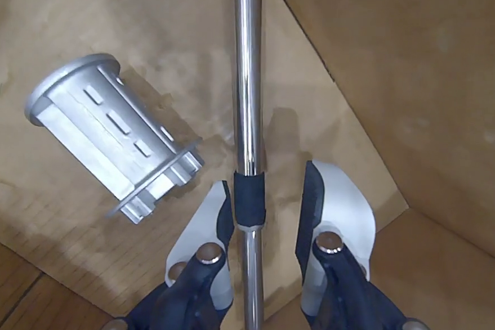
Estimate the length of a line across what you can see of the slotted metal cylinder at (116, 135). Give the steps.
Real size ≈ 6.8 cm
Edge pixels: (54, 71), (170, 190)
Size in the image = sqrt((170 - 54)^2 + (190 - 71)^2) = 166 px
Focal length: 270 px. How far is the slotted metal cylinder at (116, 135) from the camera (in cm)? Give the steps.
Distance from the camera = focal length * real size / size in the image = 270 * 6.8 / 166 = 11.1 cm
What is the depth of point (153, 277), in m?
0.192
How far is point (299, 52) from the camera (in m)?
0.165
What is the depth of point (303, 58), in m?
0.166
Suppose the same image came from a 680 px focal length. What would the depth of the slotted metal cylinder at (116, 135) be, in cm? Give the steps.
Distance from the camera = focal length * real size / size in the image = 680 * 6.8 / 166 = 27.9 cm
